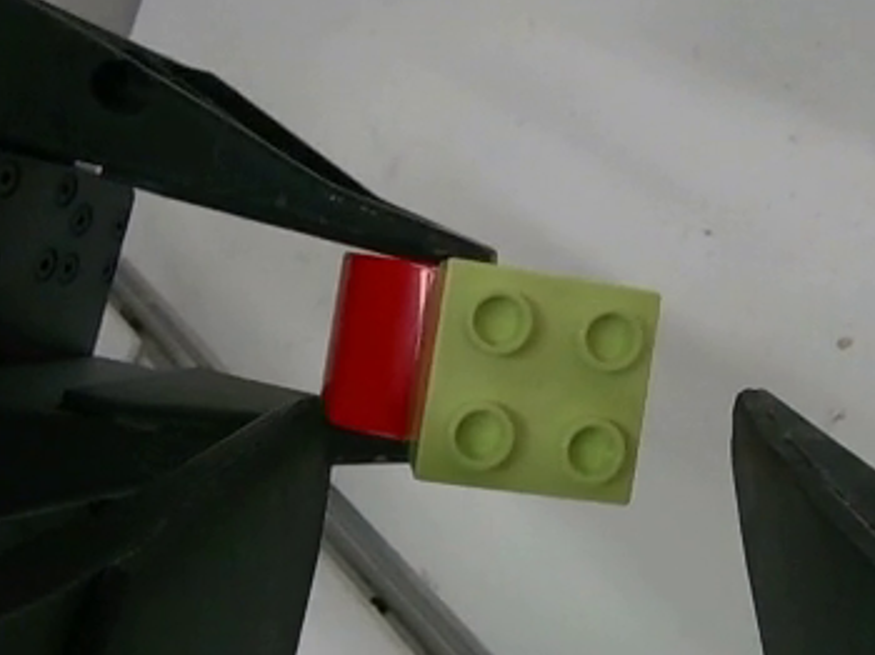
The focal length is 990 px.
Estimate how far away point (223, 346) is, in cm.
58.0
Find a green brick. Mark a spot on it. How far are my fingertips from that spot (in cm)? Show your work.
Where the fingertips would meet: at (530, 415), depth ≈ 14.9 cm
Green brick: at (536, 378), depth ≈ 14.2 cm
Forward = object depth − fingertip depth = 14.2 − 14.9 = -0.7 cm
Right of the fingertips ≈ 0.1 cm
Down from the fingertips ≈ -0.6 cm
Total distance = √(forward² + right² + down²) = √((-0.7)² + 0.1² + (-0.6)²) = 0.9 cm
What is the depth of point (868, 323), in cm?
35.1
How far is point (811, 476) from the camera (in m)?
0.105
